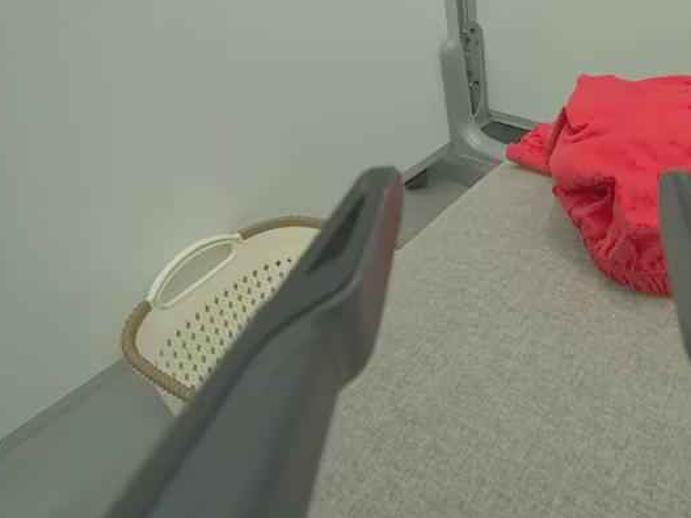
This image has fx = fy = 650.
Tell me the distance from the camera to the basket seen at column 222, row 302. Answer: 0.768 m
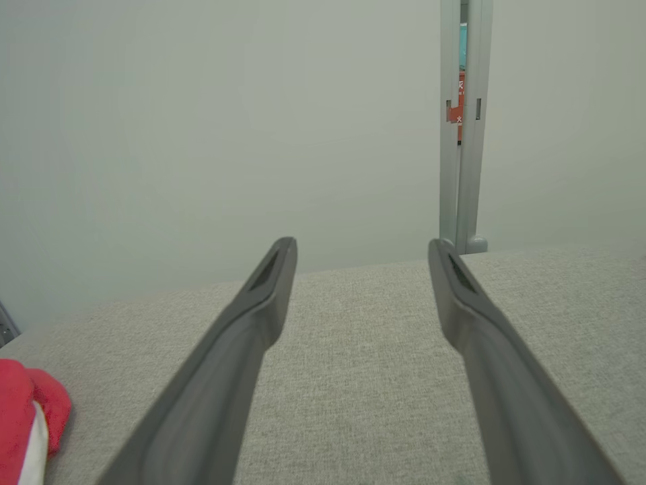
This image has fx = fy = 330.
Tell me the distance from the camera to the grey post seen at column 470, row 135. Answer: 0.558 m
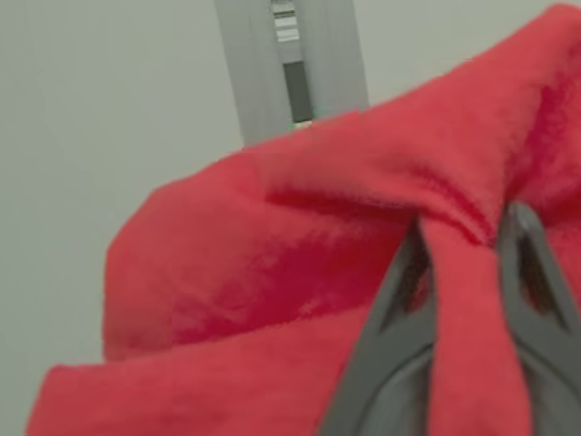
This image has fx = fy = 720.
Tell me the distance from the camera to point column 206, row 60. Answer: 0.471 m
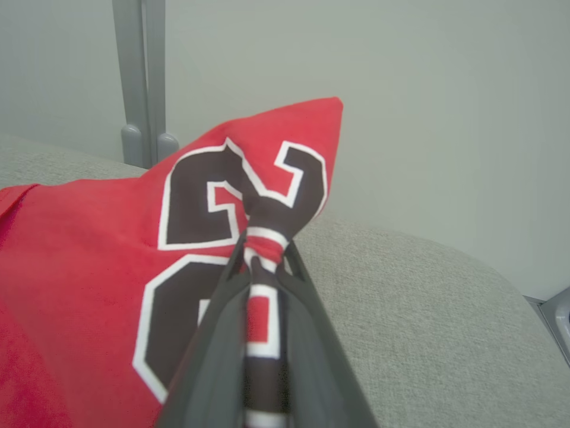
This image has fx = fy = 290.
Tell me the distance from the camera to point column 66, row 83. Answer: 0.472 m
